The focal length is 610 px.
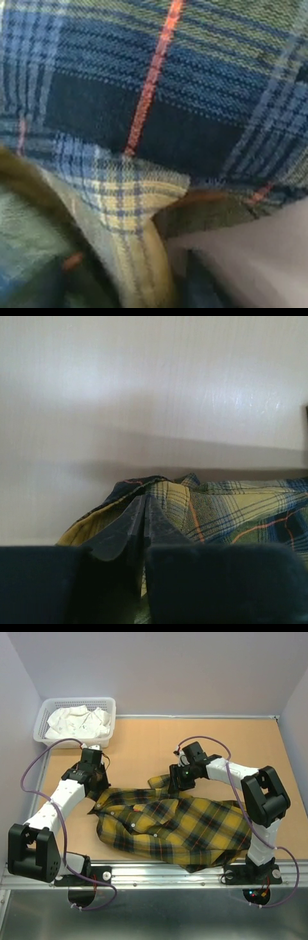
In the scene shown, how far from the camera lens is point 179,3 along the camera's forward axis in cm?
11.0

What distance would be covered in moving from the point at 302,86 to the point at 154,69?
0.03 metres

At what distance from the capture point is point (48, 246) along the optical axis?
0.14 meters

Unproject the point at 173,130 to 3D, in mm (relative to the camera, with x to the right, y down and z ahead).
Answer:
(4, -4, 113)

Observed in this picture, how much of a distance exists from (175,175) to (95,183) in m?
0.01

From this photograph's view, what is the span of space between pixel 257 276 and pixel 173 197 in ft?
0.16

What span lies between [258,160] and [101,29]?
0.04 m

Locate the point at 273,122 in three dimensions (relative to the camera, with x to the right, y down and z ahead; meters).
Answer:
(0.023, -0.006, 0.117)

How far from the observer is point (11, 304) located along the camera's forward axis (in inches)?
4.15

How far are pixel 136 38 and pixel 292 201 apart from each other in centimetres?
5.6

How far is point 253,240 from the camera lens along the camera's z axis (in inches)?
5.93

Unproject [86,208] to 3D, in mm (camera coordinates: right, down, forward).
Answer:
(-13, 11, 120)

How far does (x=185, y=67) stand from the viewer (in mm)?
111

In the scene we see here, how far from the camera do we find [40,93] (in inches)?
4.77

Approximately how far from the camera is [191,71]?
0.363ft

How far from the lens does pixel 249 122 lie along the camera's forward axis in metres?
0.12

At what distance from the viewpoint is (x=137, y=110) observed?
112mm

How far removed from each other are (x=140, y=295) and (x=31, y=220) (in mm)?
36
